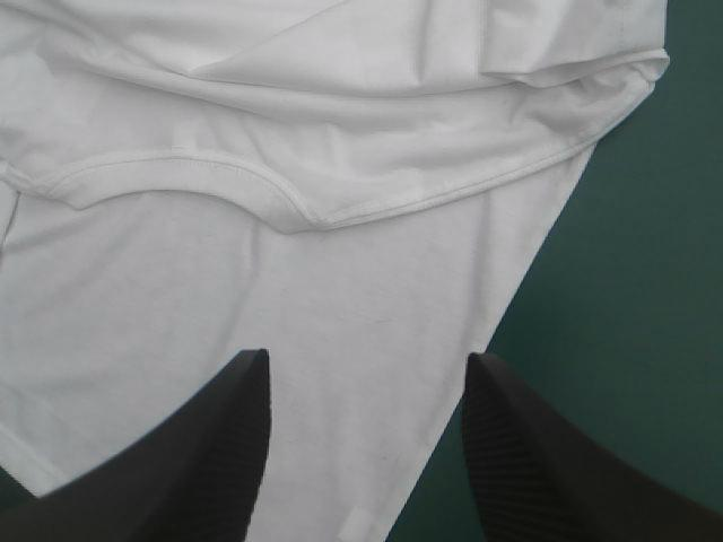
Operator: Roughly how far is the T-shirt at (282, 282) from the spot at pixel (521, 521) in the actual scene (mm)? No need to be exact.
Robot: Roughly 240 millimeters
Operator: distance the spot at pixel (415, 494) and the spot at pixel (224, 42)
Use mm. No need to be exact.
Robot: Roughly 270 millimeters
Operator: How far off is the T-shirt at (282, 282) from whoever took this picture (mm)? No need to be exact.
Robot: Roughly 314 millimeters
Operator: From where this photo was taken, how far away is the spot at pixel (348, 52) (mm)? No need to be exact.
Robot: Roughly 305 millimeters
